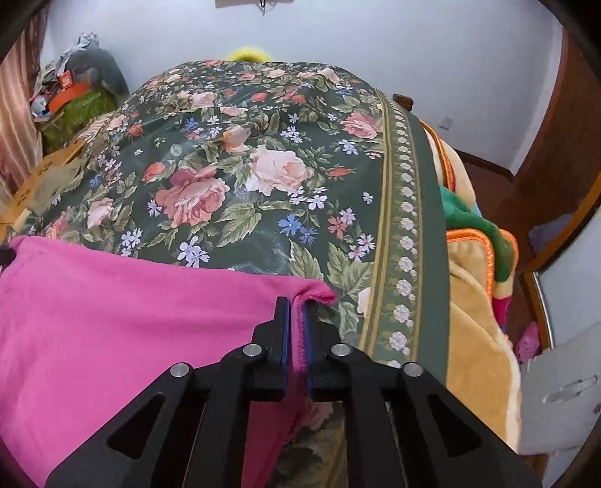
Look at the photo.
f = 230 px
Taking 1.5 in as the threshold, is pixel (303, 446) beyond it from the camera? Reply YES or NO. YES.
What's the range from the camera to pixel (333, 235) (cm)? Roughly 15.8 cm.
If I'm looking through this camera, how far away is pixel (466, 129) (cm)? Roughly 113.7 cm.
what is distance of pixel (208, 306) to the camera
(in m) Roughly 0.112 m.
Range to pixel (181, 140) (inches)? Roughly 8.2 in.
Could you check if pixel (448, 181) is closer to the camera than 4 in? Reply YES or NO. NO.
